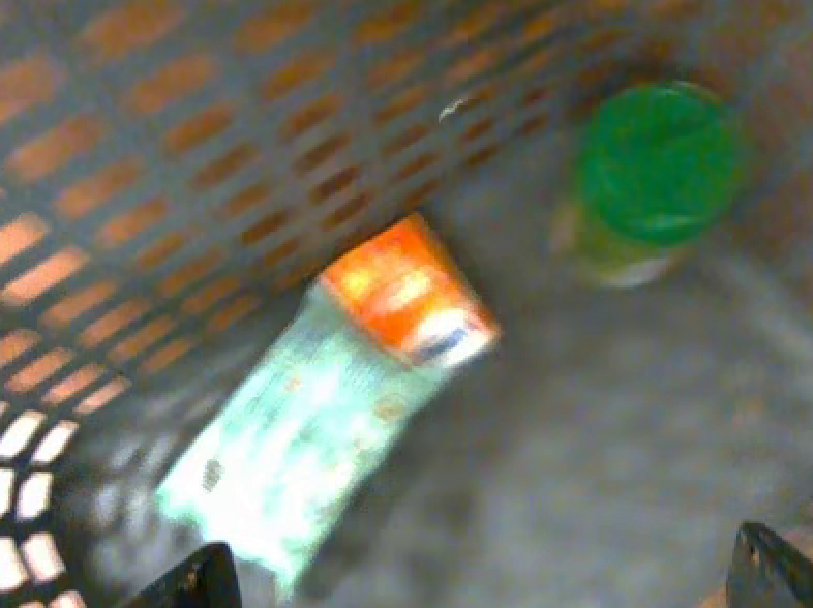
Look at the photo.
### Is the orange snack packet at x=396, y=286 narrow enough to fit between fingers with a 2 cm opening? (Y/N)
N

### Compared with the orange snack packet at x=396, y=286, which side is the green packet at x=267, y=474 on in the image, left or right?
Left

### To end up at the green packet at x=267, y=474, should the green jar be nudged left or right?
Left

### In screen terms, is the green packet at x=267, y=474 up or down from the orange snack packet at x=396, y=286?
Down

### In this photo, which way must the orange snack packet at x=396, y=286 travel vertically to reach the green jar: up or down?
Up

